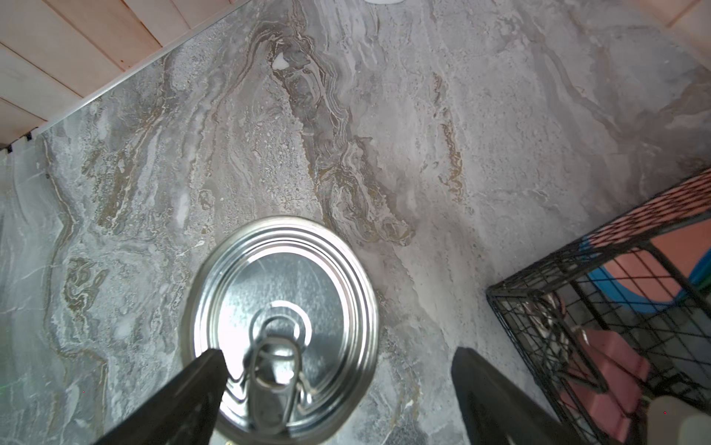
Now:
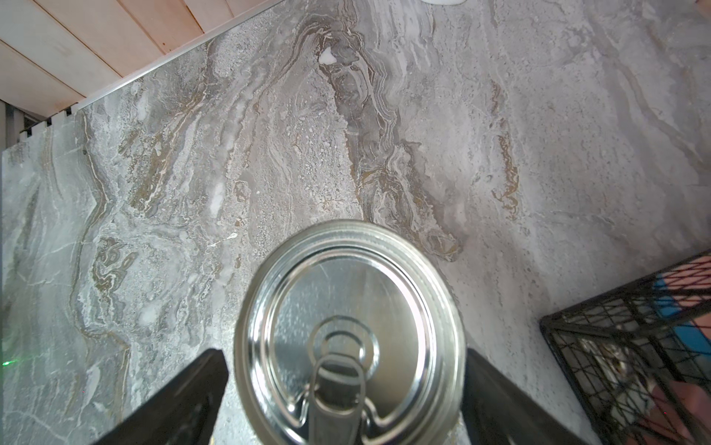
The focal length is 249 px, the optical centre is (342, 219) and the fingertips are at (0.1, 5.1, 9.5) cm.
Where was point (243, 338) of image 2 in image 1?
[191, 334]
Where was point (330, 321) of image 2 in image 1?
[267, 308]
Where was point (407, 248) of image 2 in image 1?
[331, 236]
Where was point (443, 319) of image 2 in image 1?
[363, 296]
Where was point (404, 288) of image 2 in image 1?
[331, 272]
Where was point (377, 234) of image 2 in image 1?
[303, 226]
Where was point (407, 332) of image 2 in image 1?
[334, 310]
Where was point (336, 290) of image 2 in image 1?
[271, 280]
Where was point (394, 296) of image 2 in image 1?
[322, 280]
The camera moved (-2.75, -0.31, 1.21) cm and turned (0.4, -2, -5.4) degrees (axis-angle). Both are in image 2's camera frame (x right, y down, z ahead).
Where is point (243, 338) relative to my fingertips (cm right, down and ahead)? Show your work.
Match in image 1: (191, 334)
Lens distortion: small
Corrected for the turn = (191, 334) rotated by (-0.4, 2, 5.4) degrees = (192, 320)
Parallax in x = 192 - 243 = -51 px
Pixels from centre = 192 - 342 = -150 px
Depth = (focal length × move right - pixels from centre × move ahead) / parallax = (249 × (-2.75) - (-150) × 1.21) / (-51) = (-684.75 - (-181.5)) / (-51) = -503.25 / (-51) = 9.9 cm
Right of the camera ≈ -3.9 cm
Down from the camera ≈ 4.4 cm
From the fingertips = (right, down, depth) - fingertips = (-3.9, 4.4, 9.9) - (0.1, 5.1, 9.5) = (-4.0, -0.7, 0.4) cm
Between the fingers? maybe
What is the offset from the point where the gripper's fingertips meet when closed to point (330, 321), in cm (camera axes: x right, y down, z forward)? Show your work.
Match in image 1: (267, 308)
Lens distortion: small
Corrected for the turn = (267, 308) rotated by (-0.4, 2, 5.4) degrees = (268, 302)
Parallax in x = 268 - 330 = -62 px
Pixels from centre = 268 - 342 = -74 px
Depth = (focal length × move right - pixels from centre × move ahead) / parallax = (249 × (-2.75) - (-74) × 1.21) / (-62) = (-684.75 - (-89.54)) / (-62) = -595.21 / (-62) = 9.6 cm
Right of the camera ≈ -0.5 cm
Down from the camera ≈ 3.7 cm
From the fingertips = (right, down, depth) - fingertips = (-0.5, 3.7, 9.6) - (0.1, 5.1, 9.5) = (-0.6, -1.4, 0.1) cm
Between the fingers? maybe
